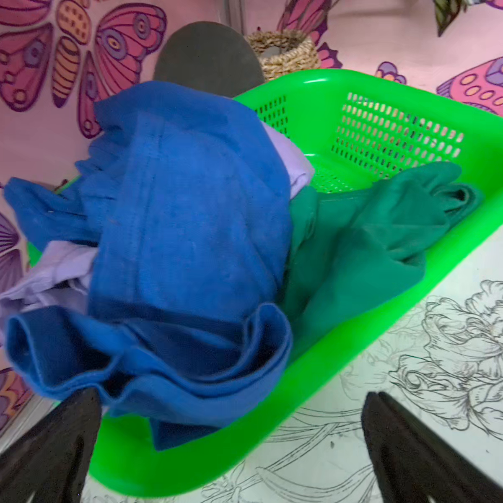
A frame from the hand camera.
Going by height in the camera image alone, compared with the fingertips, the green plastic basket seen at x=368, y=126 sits higher.
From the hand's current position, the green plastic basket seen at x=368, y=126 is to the right.
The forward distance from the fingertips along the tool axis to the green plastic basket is 29.7 cm.
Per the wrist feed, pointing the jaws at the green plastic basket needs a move up.
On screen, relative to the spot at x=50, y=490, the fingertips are higher.
